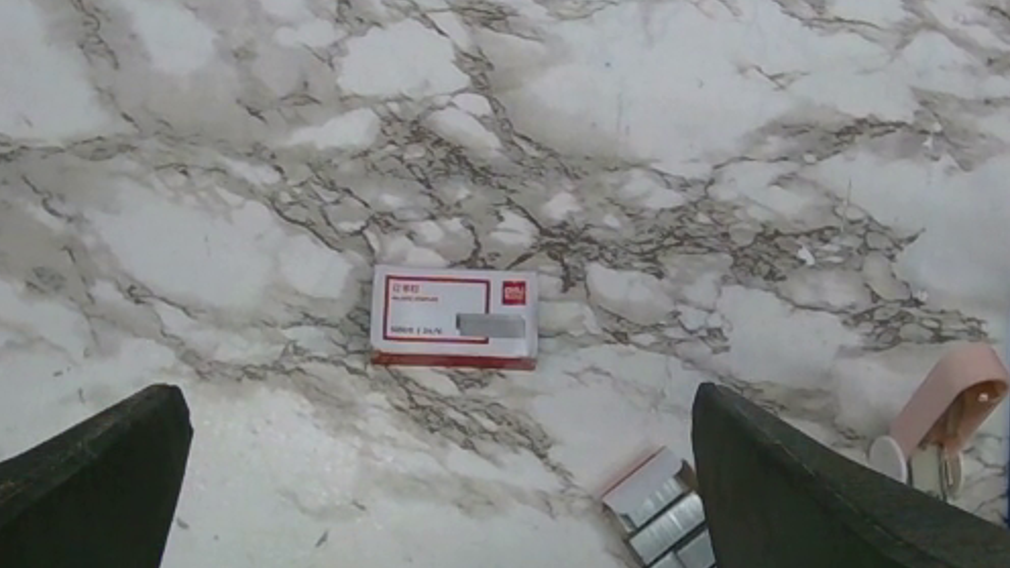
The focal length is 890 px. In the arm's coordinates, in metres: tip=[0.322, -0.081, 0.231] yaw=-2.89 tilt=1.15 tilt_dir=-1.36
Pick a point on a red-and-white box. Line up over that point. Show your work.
Red-and-white box: pixel (451, 314)
Spot straight below the gripper: (417, 484)
Offset right in the picture ≈ 0.012 m
Offset up in the picture ≈ 0.067 m
Picture right, in the arm's axes = (cos(yaw), sin(yaw)) = (cos(-2.89), sin(-2.89)) = (-0.969, -0.249)
Picture up, in the arm's axes = (-sin(yaw), cos(yaw)) = (0.249, -0.969)
Move = offset right × picture right + offset up × picture up = 0.012 × (-0.969, -0.249) + 0.067 × (0.249, -0.969) = (0.005, -0.068) m
New position = tip + move = (0.322, -0.081) + (0.005, -0.068) = (0.327, -0.149) m
Length of the move = √(0.005² + (-0.068)²) = 0.068 m
Lined up before the move (within 0.02 m)? 0.068 ≥ 0.02, so no
